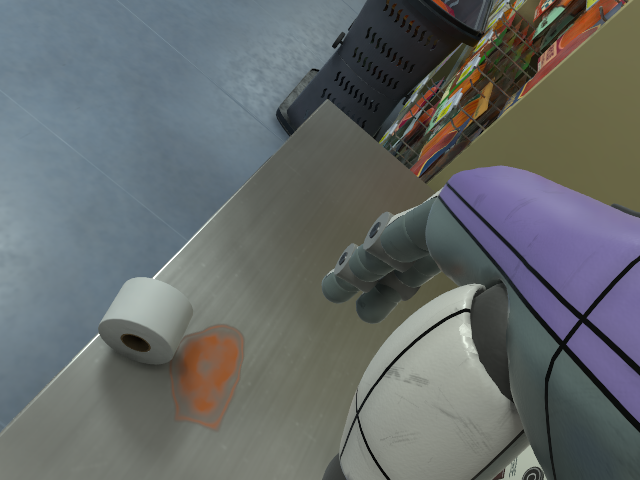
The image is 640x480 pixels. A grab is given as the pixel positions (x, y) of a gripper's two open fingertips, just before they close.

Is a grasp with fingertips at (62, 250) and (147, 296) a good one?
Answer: No

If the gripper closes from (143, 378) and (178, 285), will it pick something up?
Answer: Yes

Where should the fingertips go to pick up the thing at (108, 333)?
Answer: [[102, 301], [187, 345]]

